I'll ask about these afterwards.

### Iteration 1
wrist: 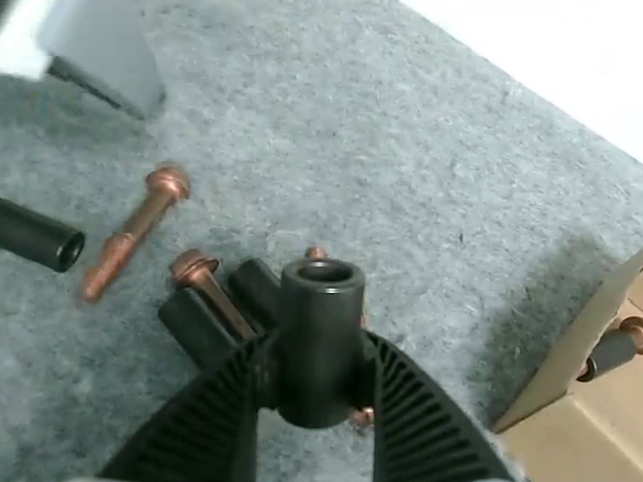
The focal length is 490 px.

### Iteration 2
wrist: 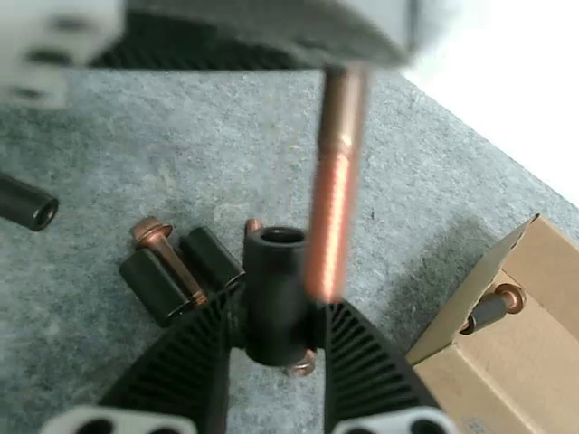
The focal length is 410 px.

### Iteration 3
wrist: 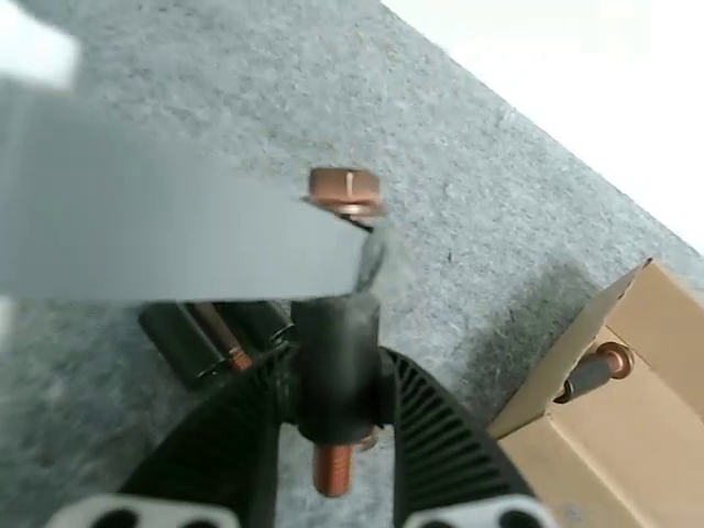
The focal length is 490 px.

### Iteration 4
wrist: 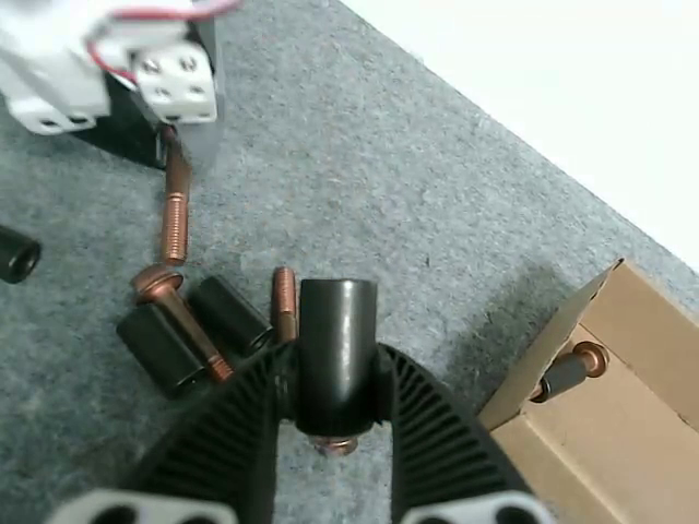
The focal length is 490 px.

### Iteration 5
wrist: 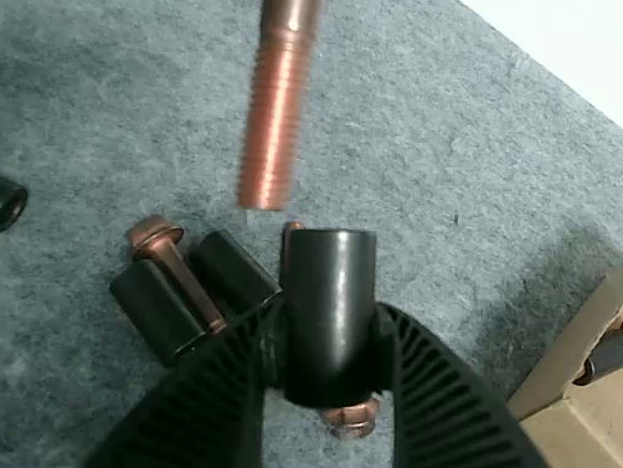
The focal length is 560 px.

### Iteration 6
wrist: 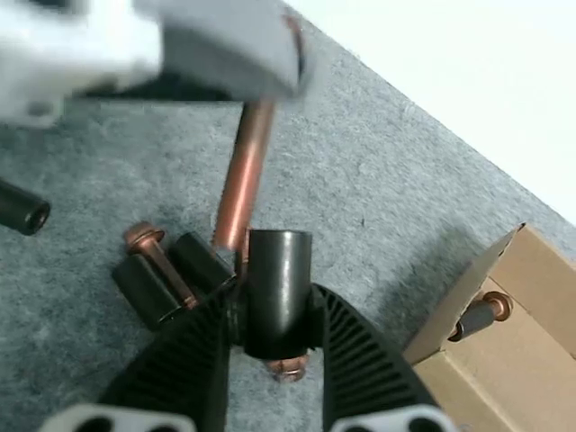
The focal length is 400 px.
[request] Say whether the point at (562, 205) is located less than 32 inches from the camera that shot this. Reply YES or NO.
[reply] YES.
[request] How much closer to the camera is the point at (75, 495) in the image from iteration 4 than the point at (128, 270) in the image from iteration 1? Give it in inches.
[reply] 2 inches.
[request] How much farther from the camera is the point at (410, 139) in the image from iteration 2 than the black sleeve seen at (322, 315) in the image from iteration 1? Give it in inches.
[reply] 10 inches.
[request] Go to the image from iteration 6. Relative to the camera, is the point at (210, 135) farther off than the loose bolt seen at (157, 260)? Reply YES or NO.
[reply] YES.
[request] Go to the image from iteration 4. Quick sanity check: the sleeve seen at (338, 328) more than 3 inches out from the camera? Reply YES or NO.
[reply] YES.
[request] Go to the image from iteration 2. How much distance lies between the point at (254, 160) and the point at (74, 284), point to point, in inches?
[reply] 5 inches.
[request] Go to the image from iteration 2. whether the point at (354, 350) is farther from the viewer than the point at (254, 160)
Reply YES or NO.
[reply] NO.
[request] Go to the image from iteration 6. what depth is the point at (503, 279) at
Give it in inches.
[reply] 12 inches.
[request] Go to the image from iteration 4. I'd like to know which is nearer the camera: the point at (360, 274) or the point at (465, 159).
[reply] The point at (360, 274).
